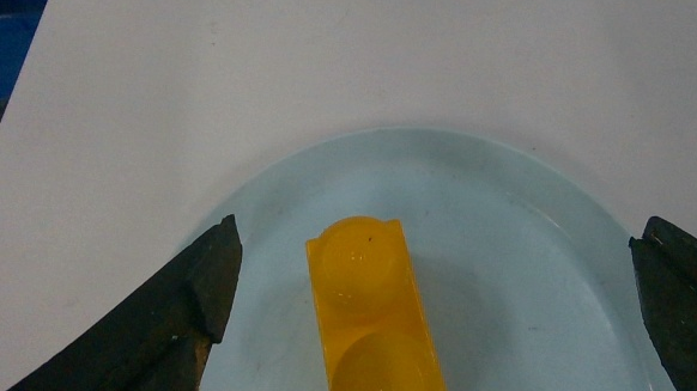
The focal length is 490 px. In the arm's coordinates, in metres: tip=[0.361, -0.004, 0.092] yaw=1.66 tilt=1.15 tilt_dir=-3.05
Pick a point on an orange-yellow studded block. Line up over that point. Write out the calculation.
Orange-yellow studded block: pixel (373, 313)
Spot straight below the gripper: (432, 306)
Error right in the picture ≈ -0.016 m
Error up in the picture ≈ -0.005 m
Picture right, in the arm's axes = (cos(yaw), sin(yaw)) = (cos(1.66), sin(1.66)) = (-0.089, 0.996)
Picture up, in the arm's axes = (-sin(yaw), cos(yaw)) = (-0.996, -0.089)
Move = error right * picture right + error up * picture up = -0.016 * (-0.089, 0.996) + (-0.005) * (-0.996, -0.089) = (0.006, -0.015) m
Goal = tip + move = (0.361, -0.004) + (0.006, -0.015) = (0.367, -0.019) m
Length of the move = sqrt(0.006^2 + (-0.015)^2) = 0.016 m
Lined up before moving (within 0.02 m)? 0.016 < 0.02, so yes
